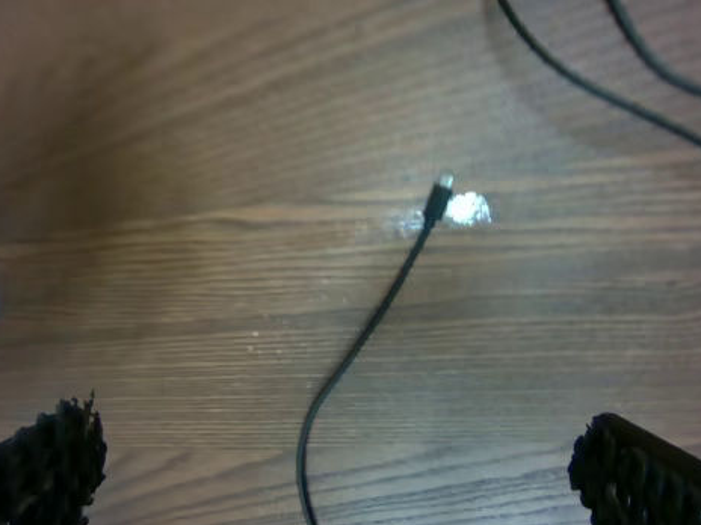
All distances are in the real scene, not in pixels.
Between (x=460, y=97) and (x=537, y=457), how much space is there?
22.3cm

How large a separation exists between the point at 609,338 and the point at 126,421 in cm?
32.7

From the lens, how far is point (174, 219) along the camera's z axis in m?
0.336

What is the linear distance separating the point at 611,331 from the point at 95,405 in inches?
13.80

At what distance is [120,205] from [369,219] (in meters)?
0.178

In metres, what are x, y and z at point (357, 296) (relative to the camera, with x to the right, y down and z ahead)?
(0.004, 0.021, 0.313)

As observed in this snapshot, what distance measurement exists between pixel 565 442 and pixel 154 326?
277 mm

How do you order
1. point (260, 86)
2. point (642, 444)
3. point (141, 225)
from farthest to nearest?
1. point (141, 225)
2. point (260, 86)
3. point (642, 444)

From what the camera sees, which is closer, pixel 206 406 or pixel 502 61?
pixel 502 61

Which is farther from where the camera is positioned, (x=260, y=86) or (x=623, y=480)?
(x=260, y=86)

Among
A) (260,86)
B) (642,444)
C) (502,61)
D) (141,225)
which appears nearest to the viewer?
(642,444)

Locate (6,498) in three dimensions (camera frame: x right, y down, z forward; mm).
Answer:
(-48, 33, 68)

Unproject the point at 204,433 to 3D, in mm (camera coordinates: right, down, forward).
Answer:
(-101, 119, 340)

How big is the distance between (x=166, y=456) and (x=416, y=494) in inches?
6.91

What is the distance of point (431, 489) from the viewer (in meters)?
0.310

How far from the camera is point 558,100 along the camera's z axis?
0.283 metres

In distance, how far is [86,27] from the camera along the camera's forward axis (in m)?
0.343

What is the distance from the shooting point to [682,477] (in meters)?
0.070

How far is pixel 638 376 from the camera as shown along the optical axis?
0.924 feet

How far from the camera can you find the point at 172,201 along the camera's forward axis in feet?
1.100

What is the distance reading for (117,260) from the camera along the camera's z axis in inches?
13.63

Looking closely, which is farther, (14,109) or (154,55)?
(14,109)

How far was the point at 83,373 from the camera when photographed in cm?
35.7
